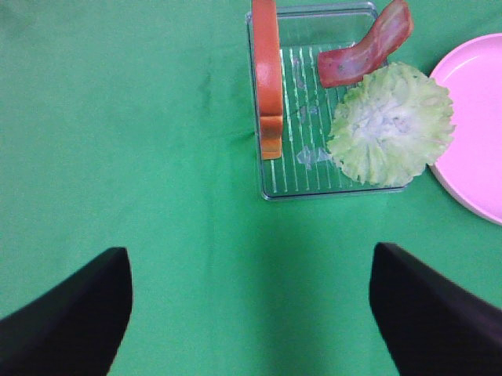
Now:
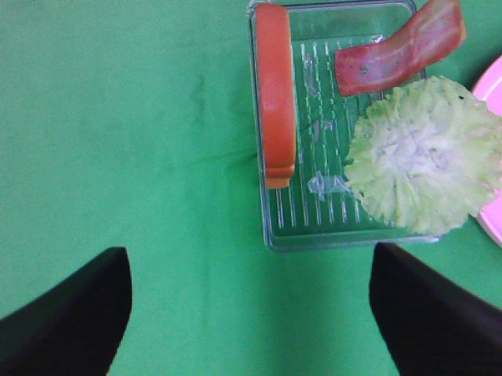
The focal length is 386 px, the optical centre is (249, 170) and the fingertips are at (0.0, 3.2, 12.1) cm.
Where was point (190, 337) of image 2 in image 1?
[197, 285]
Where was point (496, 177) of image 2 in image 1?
[445, 134]
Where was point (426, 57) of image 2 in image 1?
[386, 48]
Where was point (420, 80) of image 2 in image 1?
[383, 67]
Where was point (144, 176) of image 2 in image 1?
[159, 151]
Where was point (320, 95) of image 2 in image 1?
[306, 88]
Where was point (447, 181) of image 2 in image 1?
[408, 141]
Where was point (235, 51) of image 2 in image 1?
[236, 54]
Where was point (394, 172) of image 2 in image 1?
[366, 141]
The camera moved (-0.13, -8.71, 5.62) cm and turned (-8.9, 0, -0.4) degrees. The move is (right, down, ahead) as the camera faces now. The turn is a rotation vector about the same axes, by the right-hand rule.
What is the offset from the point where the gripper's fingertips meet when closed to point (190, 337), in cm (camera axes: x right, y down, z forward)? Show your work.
Match in image 1: (197, 285)
Lens distortion: small
Without the rotation = (197, 285) rotated by (8.9, 0, 0.4) degrees = (198, 222)
Shift in y = 222 - 337 = -115 px
Pixels from centre = 222 - 170 = 52 px
Depth = (focal length * move down - pixels from centre * move ahead) / shift = (386 * (-8.71) - 52 * 5.62) / (-115) = (-3362.06 - 292.24) / (-115) = -3654.3 / (-115) = 31.8 cm
Right of the camera ≈ -4.7 cm
Down from the camera ≈ 13.5 cm
From the fingertips = (right, down, depth) - fingertips = (-4.7, 13.5, 31.8) - (0.0, 3.2, 12.1) = (-4.7, 10.3, 19.7) cm
Between the fingers? no
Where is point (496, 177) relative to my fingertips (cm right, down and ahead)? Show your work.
Match in image 1: (445, 134)
Lens distortion: small
Without the rotation = (445, 134) rotated by (8.9, 0, 0.4) degrees = (451, 74)
Shift in y = 74 - 177 = -103 px
Pixels from centre = 74 - 170 = -96 px
Depth = (focal length * move down - pixels from centre * move ahead) / shift = (386 * (-8.71) - (-96) * 5.62) / (-103) = (-3362.06 - (-539.52)) / (-103) = -2822.54 / (-103) = 27.4 cm
Right of the camera ≈ 17.3 cm
Down from the camera ≈ 0.5 cm
From the fingertips = (right, down, depth) - fingertips = (17.3, 0.5, 27.4) - (0.0, 3.2, 12.1) = (17.3, -2.7, 15.3) cm
Between the fingers? no
